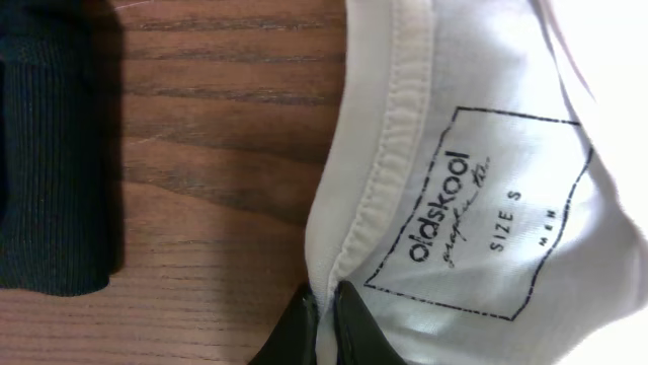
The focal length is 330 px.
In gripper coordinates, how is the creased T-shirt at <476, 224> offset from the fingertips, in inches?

To get to the creased T-shirt at <476, 224>: 1.7 inches to the right, 0.9 inches up and 0.2 inches forward.

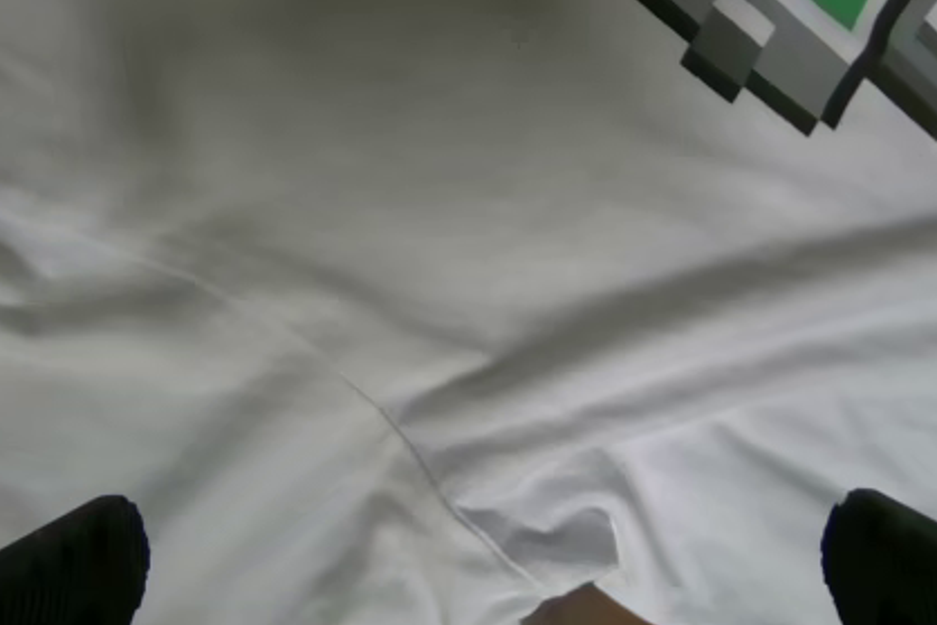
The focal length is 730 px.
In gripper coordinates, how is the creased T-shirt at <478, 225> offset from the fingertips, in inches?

To get to the creased T-shirt: 0.1 inches to the left, 0.0 inches up and 4.1 inches forward.

